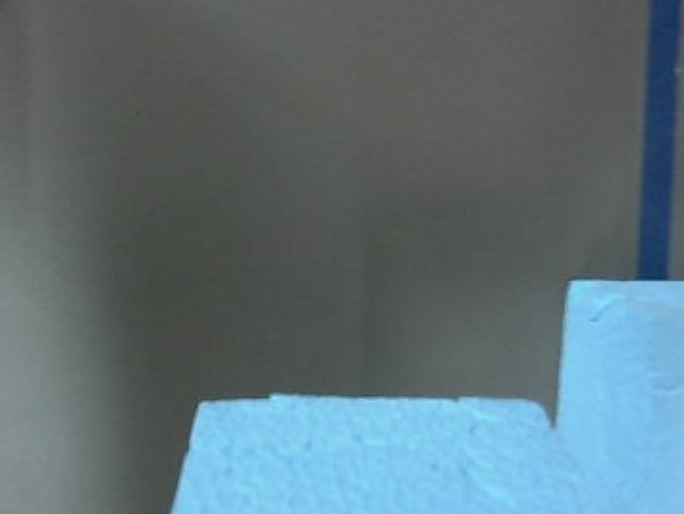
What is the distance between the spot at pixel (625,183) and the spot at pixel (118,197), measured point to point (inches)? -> 6.1
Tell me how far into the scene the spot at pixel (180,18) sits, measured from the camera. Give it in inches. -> 10.3
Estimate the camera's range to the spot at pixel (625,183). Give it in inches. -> 10.9
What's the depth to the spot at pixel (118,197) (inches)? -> 10.5
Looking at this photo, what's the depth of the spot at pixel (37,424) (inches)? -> 10.8
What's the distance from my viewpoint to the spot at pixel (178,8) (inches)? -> 10.3
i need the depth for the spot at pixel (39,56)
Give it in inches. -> 10.2
